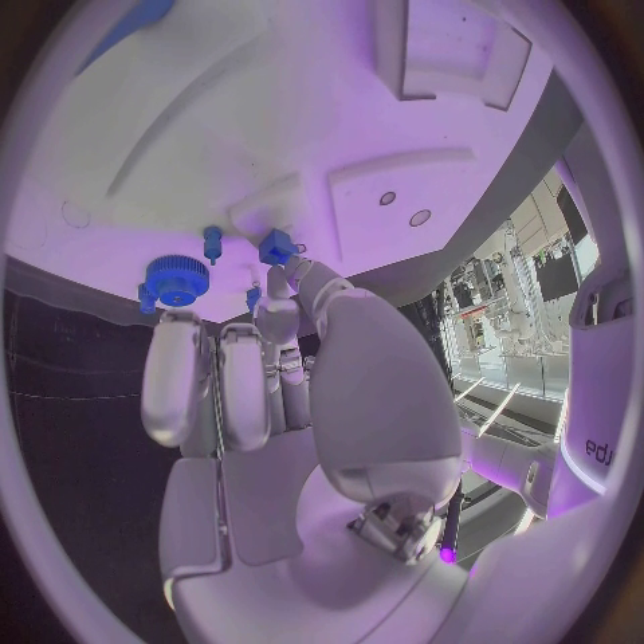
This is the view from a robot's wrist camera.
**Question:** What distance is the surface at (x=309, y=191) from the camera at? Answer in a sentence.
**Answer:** Its depth is about 10.6 cm.

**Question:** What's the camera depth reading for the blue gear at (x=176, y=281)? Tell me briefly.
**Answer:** 12.8 cm or so.

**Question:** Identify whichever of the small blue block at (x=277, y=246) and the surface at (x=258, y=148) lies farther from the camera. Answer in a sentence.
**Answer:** It would be the small blue block at (x=277, y=246).

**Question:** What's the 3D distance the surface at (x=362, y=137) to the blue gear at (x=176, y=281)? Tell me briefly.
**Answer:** Close to 16.3 cm.

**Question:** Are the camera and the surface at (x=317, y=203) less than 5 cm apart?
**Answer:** no

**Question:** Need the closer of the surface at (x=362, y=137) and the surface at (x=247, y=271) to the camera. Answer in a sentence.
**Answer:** The surface at (x=362, y=137) is in front.

